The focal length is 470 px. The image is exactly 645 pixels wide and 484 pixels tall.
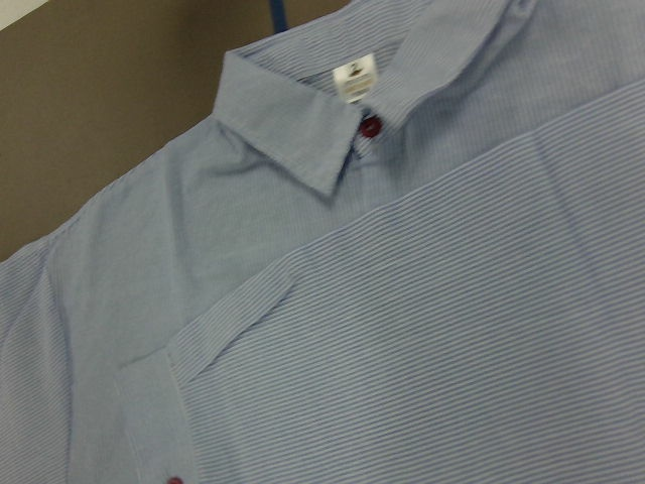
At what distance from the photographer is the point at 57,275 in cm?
35.9

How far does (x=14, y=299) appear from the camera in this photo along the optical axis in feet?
1.228

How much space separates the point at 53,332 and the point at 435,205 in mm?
298

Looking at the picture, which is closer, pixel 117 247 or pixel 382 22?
pixel 382 22

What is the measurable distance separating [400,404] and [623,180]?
0.158 metres

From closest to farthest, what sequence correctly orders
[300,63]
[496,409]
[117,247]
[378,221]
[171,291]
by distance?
[496,409] < [378,221] < [300,63] < [171,291] < [117,247]

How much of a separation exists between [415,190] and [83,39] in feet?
0.999

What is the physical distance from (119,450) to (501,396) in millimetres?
253

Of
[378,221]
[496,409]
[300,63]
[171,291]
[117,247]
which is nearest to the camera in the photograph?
[496,409]

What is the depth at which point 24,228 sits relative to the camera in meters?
0.379

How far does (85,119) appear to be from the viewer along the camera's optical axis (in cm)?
36.7

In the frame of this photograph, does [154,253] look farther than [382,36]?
Yes

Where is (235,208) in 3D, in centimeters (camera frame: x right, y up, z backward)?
(-5.8, 2.1, -30.6)

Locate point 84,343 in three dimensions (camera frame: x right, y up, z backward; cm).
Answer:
(-17.6, -7.6, -34.2)

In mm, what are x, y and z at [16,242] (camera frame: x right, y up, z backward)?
(-252, -2, -381)

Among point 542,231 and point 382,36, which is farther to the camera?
point 382,36

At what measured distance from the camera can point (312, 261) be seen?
11.01 inches

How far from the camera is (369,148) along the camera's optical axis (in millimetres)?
273

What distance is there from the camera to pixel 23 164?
15.28 inches

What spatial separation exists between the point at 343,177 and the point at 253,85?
3.43 inches

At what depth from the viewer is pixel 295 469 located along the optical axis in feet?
0.880

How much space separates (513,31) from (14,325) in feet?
1.343

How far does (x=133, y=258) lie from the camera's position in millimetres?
334
